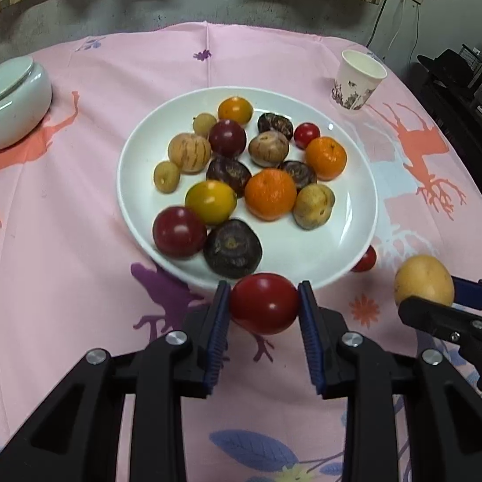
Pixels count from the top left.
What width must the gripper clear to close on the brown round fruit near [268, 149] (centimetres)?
4.0
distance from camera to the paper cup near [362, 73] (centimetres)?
30.8
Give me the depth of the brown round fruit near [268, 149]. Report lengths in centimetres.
25.7
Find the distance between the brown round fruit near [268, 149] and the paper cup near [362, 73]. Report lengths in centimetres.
18.7
